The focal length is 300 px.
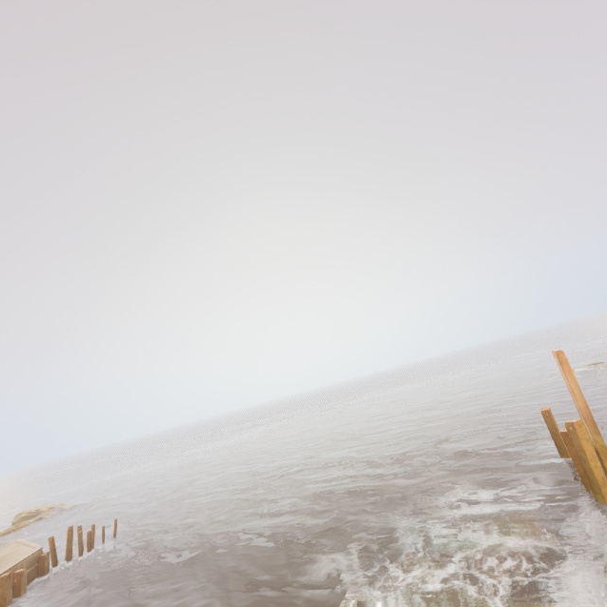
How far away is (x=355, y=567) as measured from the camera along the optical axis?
12.2m

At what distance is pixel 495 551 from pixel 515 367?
70977mm

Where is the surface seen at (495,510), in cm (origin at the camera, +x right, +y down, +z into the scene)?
(855, 931, 1359)

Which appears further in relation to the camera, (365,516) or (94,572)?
(94,572)

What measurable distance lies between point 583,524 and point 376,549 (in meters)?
7.74

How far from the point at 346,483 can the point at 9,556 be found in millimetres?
20948

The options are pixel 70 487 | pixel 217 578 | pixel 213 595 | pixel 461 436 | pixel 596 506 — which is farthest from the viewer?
pixel 70 487

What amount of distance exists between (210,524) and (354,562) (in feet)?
43.7

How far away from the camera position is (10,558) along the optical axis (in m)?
17.1

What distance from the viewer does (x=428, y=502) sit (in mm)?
15968

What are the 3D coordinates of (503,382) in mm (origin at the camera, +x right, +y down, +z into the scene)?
(33072, 13360, 50408)

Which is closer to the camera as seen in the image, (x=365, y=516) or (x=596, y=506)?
(x=596, y=506)

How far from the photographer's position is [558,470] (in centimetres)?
1567

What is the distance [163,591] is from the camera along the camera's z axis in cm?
1427

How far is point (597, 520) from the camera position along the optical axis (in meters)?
11.1

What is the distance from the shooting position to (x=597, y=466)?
10.5 metres

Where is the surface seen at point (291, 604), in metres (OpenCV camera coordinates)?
(-0.45, 11.00, 11.03)

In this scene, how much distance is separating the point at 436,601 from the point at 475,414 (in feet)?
96.3

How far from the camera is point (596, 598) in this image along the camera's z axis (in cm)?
798

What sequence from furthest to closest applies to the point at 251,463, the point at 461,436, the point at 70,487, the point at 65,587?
the point at 70,487 > the point at 251,463 > the point at 461,436 > the point at 65,587

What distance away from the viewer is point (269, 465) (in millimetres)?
35384

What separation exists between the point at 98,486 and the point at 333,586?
2567 inches

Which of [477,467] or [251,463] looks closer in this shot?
[477,467]
